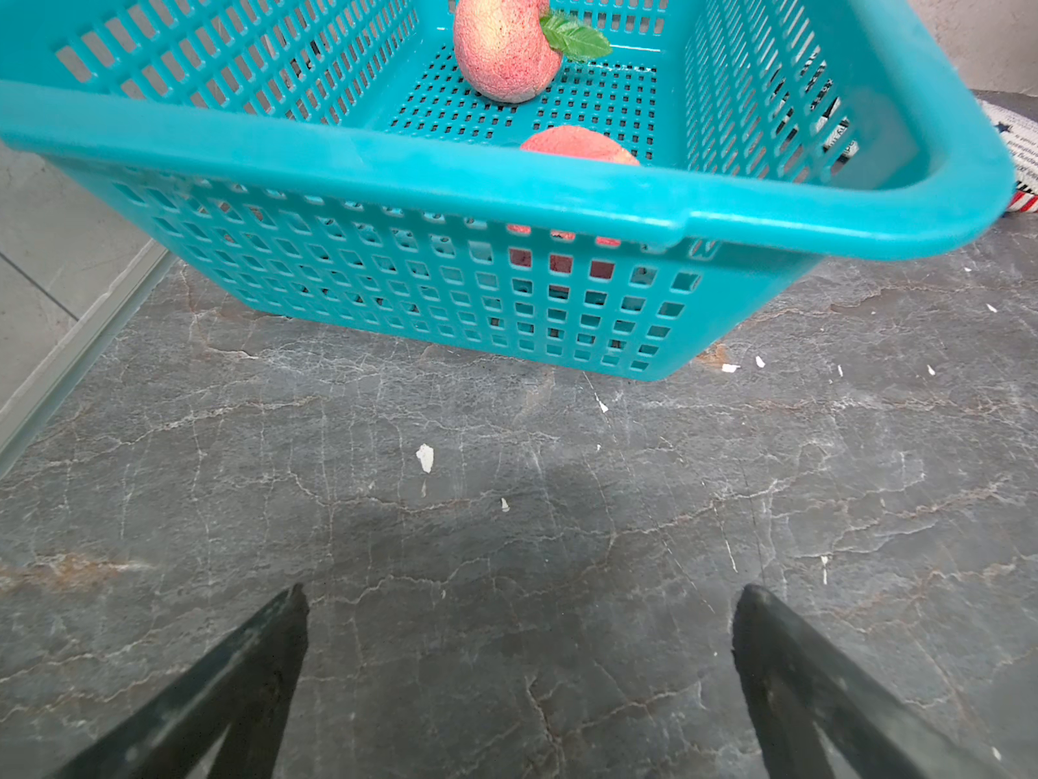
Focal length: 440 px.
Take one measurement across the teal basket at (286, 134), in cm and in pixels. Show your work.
Actual size: about 22.1 cm
Opposite edges: (89, 189), (1011, 189)
Apparent size = 1011 - 89 = 922 px
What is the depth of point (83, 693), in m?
0.12
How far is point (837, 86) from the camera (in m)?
0.12
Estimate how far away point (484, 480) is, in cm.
15.8
